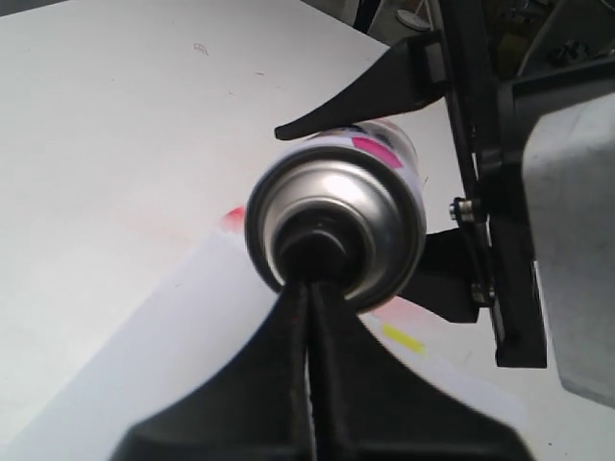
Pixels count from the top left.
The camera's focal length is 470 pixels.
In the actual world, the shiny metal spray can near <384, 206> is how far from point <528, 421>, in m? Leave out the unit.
0.253
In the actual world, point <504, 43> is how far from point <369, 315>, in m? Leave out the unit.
3.533
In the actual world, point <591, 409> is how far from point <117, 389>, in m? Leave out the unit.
0.310
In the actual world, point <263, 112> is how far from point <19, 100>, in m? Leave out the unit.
0.210
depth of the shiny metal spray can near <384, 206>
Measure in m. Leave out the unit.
0.129
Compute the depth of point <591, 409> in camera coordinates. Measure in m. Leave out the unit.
0.331
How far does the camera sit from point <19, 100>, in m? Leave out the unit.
0.376
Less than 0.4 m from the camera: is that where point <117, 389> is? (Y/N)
Y.
